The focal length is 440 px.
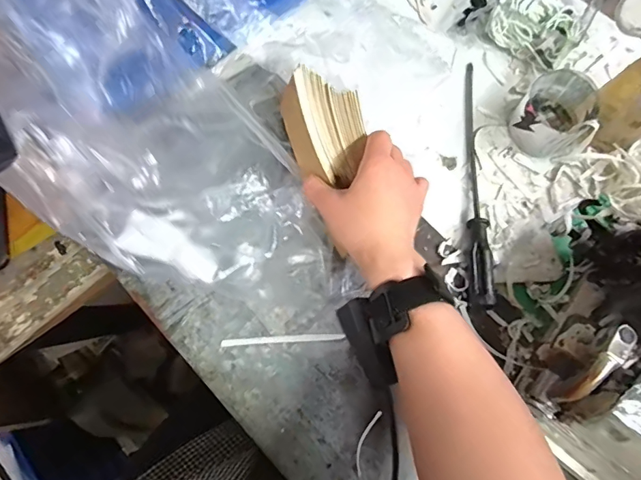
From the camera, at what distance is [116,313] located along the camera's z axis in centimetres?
86.9

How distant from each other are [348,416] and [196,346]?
0.146 meters

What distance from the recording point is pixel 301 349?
390mm

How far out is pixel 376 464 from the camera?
1.202 feet

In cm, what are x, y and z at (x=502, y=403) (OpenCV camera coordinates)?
(10.0, 9.0, 24.0)

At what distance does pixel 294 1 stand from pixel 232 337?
0.316 meters

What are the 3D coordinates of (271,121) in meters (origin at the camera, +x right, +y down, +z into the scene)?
(-0.051, -0.122, 0.451)

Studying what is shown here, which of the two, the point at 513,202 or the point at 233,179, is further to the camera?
the point at 513,202

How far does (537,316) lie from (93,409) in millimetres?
852

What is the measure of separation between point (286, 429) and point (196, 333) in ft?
0.372

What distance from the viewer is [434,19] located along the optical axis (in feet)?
1.660

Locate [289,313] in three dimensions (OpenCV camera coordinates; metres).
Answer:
(-0.028, 0.067, 0.397)

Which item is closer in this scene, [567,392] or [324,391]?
[567,392]

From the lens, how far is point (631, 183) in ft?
1.442

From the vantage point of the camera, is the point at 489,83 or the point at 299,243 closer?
the point at 299,243

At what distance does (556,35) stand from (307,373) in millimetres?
432

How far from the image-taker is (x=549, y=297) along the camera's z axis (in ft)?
1.338

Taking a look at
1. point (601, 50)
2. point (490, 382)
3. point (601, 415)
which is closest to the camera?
point (490, 382)

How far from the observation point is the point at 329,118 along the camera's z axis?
0.395 m

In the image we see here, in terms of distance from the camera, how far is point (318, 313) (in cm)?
39.7

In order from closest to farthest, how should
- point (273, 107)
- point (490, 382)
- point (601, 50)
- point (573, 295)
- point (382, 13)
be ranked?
point (490, 382)
point (382, 13)
point (573, 295)
point (273, 107)
point (601, 50)

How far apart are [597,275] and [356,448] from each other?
0.881 ft

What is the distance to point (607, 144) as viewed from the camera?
1.472 feet
